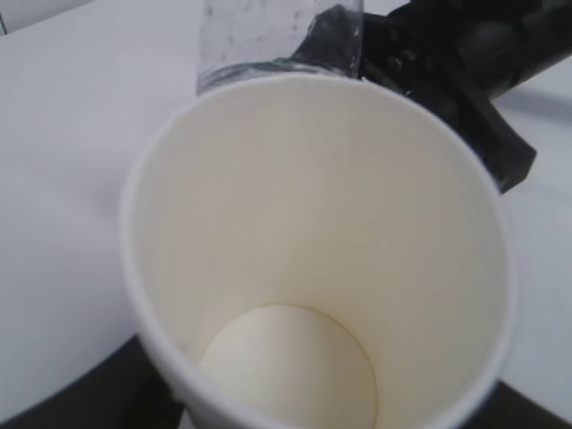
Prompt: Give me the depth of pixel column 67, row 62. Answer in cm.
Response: Maybe 38.6cm.

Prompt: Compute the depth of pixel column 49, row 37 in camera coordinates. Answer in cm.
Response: Depth: 42.0cm.

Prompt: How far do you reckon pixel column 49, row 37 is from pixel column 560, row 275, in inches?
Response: The distance is about 17.9in.

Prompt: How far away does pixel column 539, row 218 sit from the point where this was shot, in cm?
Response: Close to 26.5cm.

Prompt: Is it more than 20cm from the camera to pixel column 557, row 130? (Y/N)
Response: Y

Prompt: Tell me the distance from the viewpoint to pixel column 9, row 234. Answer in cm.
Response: Depth: 23.1cm.

